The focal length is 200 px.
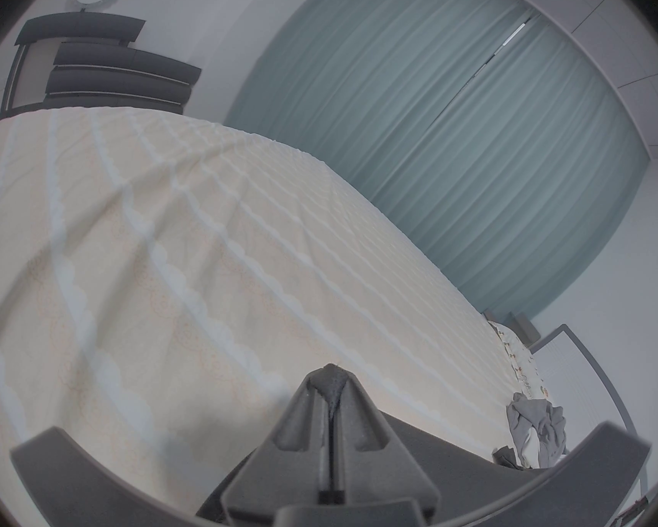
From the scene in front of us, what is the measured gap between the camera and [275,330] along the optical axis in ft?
0.538

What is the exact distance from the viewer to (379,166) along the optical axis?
4.327ft

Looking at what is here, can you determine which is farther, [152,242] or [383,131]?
[383,131]

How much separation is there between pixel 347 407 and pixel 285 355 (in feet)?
0.330

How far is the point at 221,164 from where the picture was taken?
31.6 centimetres

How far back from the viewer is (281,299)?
194 mm

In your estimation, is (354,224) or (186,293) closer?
(186,293)

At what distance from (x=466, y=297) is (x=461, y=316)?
2.988 feet

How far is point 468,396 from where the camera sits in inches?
11.08

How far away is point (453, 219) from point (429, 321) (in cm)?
116.0

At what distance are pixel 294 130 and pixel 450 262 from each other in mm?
1595

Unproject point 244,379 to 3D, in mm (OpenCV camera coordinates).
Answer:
(-59, 80, 119)

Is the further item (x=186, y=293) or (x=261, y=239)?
(x=261, y=239)

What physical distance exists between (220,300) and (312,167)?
2.556ft

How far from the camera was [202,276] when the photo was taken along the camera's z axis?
0.152m

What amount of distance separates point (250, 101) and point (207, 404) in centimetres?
221.3

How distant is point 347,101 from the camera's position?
1.236 m

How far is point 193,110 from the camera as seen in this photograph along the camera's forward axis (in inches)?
50.75

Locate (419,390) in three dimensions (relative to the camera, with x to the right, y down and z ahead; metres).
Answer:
(0.117, 0.163, 0.216)

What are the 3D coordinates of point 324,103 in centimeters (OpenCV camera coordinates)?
(-3.9, -123.3, 129.4)

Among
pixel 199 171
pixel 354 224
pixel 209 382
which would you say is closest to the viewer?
pixel 209 382

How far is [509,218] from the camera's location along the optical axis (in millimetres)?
1088

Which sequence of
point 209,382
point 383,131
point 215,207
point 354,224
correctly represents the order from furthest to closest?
point 383,131, point 354,224, point 215,207, point 209,382
